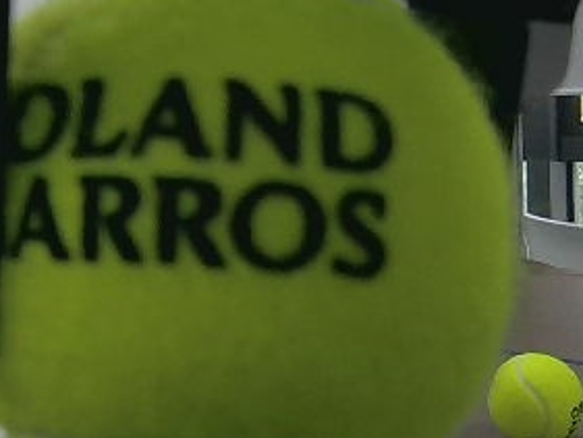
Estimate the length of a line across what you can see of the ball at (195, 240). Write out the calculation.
True size ≈ 6.2 cm
Endpoints: (6, 209), (512, 293)
Size in pixels = √((512 − 6)² + (293 − 209)²) = 513 px
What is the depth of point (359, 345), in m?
0.105
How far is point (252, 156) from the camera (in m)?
0.101
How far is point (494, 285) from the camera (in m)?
0.117
